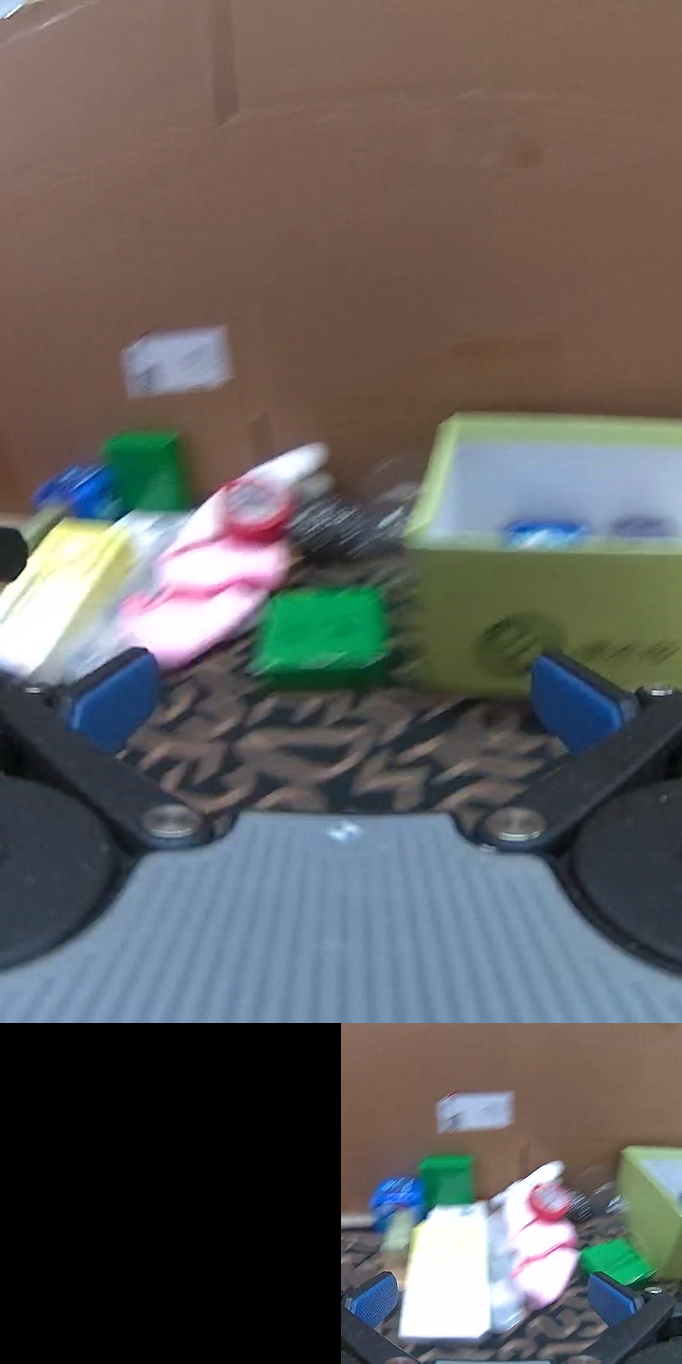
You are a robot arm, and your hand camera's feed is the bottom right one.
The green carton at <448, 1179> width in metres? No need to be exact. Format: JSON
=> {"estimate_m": 0.06}
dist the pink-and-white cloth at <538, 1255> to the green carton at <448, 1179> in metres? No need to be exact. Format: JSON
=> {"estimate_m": 0.14}
